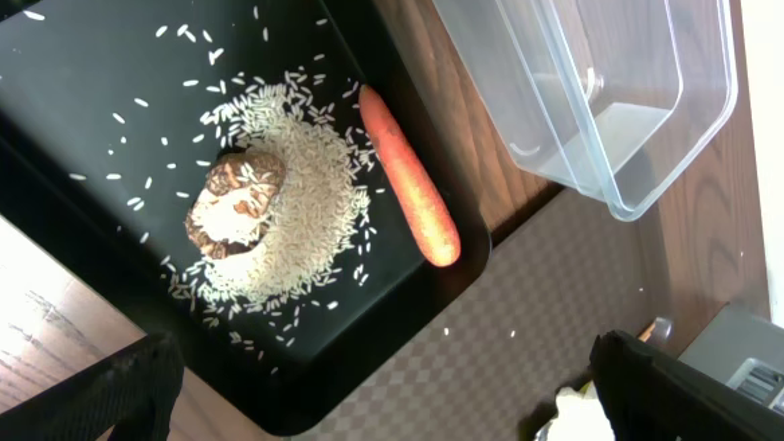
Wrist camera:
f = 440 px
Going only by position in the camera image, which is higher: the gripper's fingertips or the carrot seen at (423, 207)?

The carrot seen at (423, 207).

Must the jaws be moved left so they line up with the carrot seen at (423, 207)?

Nope.

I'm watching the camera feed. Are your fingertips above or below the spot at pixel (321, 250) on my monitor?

Below.

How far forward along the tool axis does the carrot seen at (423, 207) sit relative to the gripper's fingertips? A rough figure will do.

7 in.

